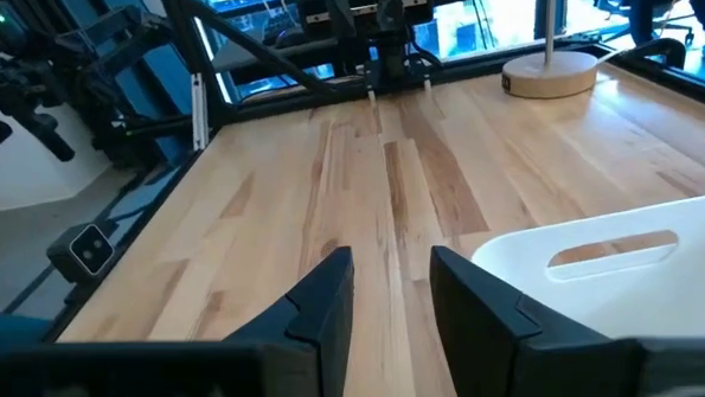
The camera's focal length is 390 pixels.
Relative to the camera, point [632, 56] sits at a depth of 23.9 inches.
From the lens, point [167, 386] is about 1.4 inches away.
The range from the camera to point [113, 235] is 18.8 inches.
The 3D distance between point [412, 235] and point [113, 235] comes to 14.6 inches.
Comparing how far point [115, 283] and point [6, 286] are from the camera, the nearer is point [115, 283].
